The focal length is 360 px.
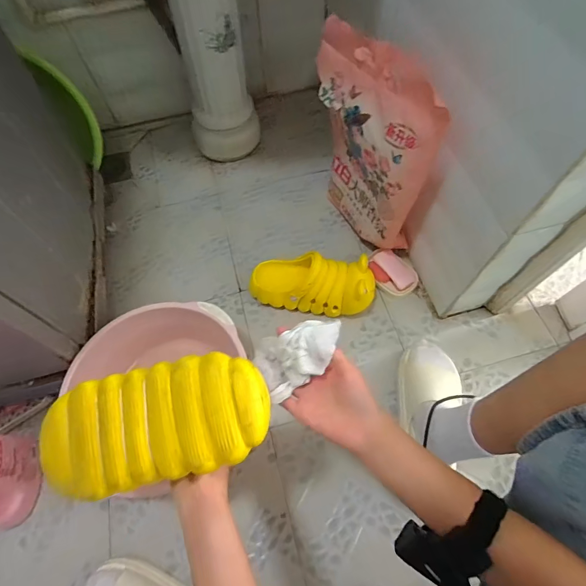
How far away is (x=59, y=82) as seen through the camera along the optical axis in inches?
30.86

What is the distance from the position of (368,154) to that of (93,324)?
61.2 centimetres

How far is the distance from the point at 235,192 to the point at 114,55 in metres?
0.48

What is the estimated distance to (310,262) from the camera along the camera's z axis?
720 millimetres

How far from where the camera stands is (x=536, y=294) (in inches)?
31.77

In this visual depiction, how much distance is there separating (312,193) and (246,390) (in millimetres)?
745

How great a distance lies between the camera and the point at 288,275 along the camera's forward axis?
0.73 meters

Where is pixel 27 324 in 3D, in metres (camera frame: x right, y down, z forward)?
(-0.381, 0.045, 0.519)

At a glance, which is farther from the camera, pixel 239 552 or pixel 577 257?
pixel 577 257

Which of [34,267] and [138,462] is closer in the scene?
[138,462]

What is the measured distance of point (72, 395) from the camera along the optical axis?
1.182ft

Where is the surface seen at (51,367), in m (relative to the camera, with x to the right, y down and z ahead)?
(-0.473, 0.145, 0.707)

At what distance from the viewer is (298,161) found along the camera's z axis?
3.375 ft

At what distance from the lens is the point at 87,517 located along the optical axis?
62.8 cm

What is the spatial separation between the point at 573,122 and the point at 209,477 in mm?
522

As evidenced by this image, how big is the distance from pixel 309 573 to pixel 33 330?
57.3 centimetres

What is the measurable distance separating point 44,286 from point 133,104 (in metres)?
0.73

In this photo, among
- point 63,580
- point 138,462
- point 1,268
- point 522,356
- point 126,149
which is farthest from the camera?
point 126,149

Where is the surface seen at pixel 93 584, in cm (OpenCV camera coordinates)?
(-30.7, 45.0, 55.8)

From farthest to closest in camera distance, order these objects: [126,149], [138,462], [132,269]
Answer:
[126,149], [132,269], [138,462]

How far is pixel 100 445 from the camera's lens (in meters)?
0.34

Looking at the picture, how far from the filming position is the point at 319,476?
64.0 cm

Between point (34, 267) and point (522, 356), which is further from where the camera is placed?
point (522, 356)
